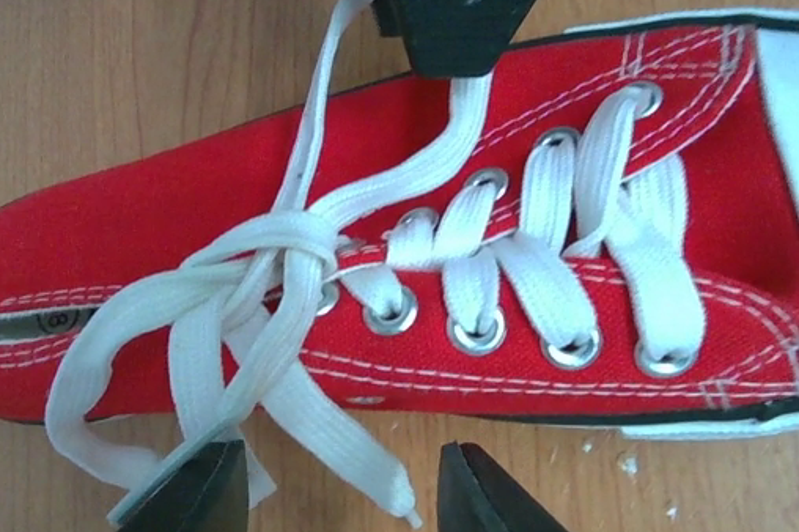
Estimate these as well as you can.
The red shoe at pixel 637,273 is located 0.06m from the end effector's fingertips.
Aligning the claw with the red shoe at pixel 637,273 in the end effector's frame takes 0.05m to the right and 0.03m up.
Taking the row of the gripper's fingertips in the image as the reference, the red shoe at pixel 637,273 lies above it.
